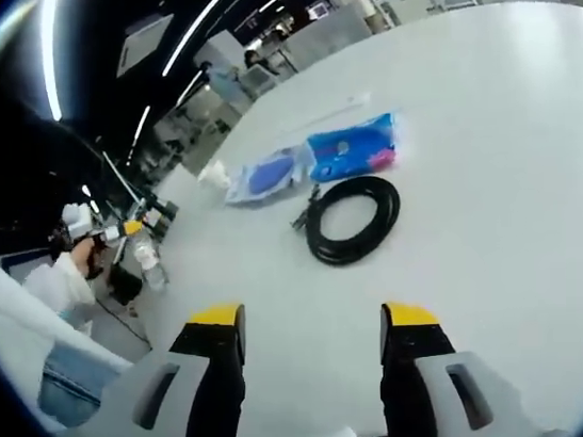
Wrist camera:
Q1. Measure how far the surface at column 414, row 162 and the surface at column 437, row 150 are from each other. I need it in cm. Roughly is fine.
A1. 3

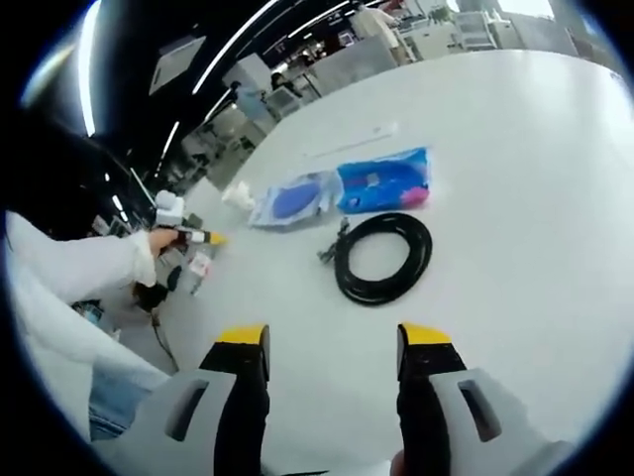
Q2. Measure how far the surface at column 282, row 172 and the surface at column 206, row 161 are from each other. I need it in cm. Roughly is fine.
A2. 517

